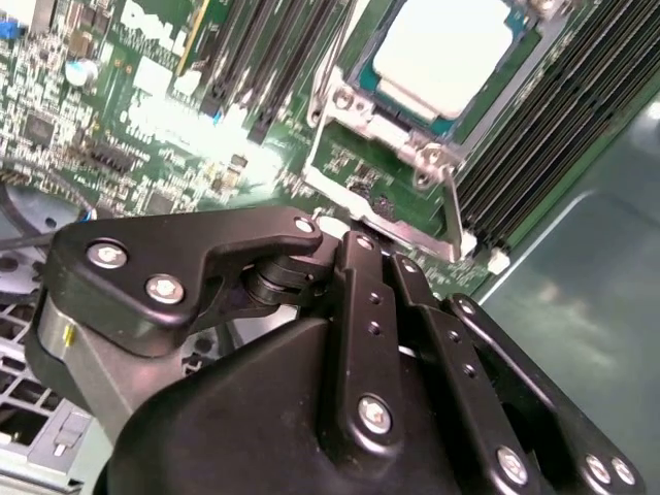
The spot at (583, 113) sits 17.4 centimetres from the camera.
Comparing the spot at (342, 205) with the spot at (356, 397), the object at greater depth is the spot at (342, 205).
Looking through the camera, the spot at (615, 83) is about 16.8 centimetres away.
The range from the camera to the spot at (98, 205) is 19.4 centimetres.
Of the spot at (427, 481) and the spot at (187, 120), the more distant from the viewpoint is the spot at (187, 120).
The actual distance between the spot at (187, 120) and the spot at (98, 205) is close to 6.3 centimetres.
